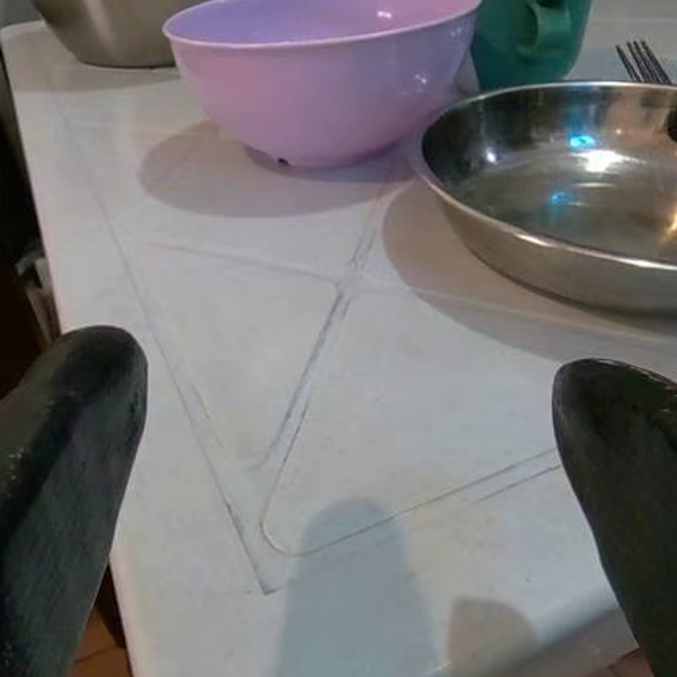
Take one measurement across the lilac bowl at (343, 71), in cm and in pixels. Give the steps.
Physical size ~ 12.3 cm
Edges: (189, 84), (469, 62)
Size in the image = sqrt((469 - 189)**2 + (84 - 62)**2) = 281 px
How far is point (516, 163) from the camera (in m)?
0.27
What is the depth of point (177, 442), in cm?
16.7
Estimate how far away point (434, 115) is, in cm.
25.4
